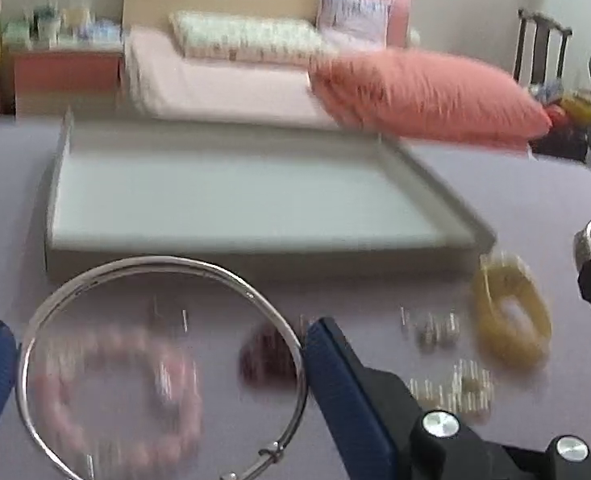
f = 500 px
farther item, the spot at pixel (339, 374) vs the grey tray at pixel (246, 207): The grey tray at pixel (246, 207)
